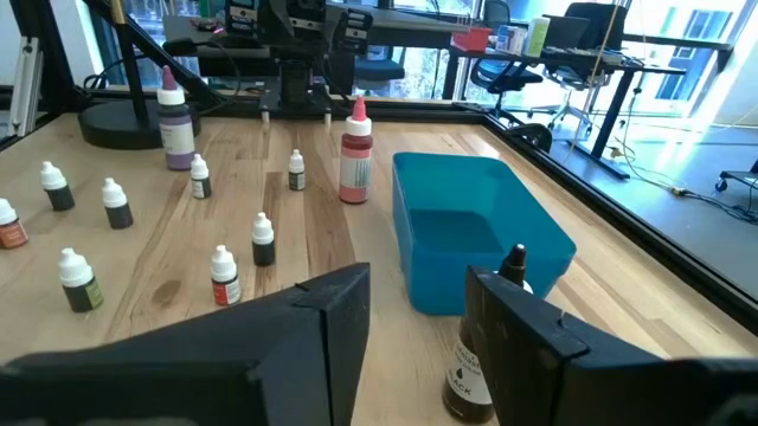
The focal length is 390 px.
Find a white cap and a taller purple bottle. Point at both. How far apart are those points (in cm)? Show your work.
White cap: at (77, 273), depth ≈ 26.0 cm
Taller purple bottle: at (174, 116), depth ≈ 44.3 cm
Gap across the image ≈ 15.8 cm
Depth gap = 44.3 - 26.0 = 18.3 cm
Distance = √(gap across the image² + depth gap²) = √(15.8² + 18.3²) = 24.2 cm
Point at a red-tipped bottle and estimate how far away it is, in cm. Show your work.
Position in the image: (357, 137)
Edge pixels: (353, 203), (360, 96)
Span in the image = √((360 - 353)² + (203 - 96)²) = 107 px
Real span ≈ 11.7 cm
Depth = focal length × real span / span in the image = 390 × 11.7 / 107 = 42.6 cm
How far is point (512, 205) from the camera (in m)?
0.400
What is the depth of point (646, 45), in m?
3.441
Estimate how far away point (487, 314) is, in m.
0.087
